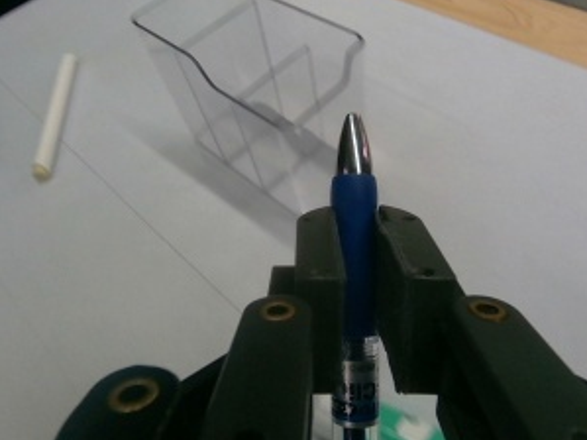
Looking through the camera, the white stick near (55, 109) is about 370 mm away.
Looking at the surface at (20, 358) and the surface at (360, 393), the one further back is the surface at (20, 358).
The surface at (55, 301) and the surface at (360, 393) sit about 244 mm from each other.
Looking through the camera, the surface at (489, 189) is about 265 mm away.
In camera coordinates, the pen near (354, 185) has a depth of 100 mm.
When the surface at (55, 301) and the surface at (161, 391) are compared by distance to the camera, the closer is the surface at (161, 391).
